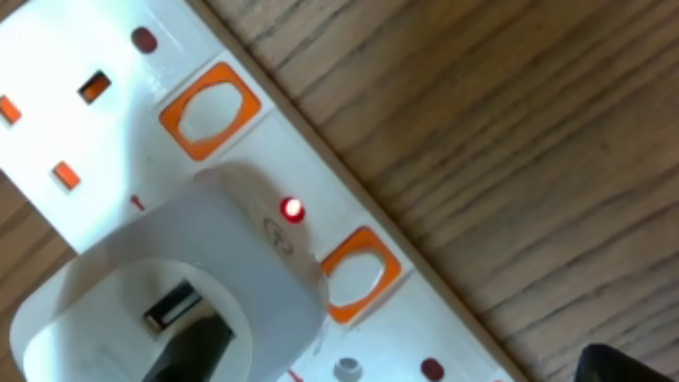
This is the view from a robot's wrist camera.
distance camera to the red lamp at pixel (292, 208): 158 mm
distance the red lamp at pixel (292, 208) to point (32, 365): 69 mm
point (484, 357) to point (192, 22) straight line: 113 mm
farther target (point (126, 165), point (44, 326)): point (126, 165)
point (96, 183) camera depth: 157 mm
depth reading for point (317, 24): 169 mm
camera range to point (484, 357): 173 mm
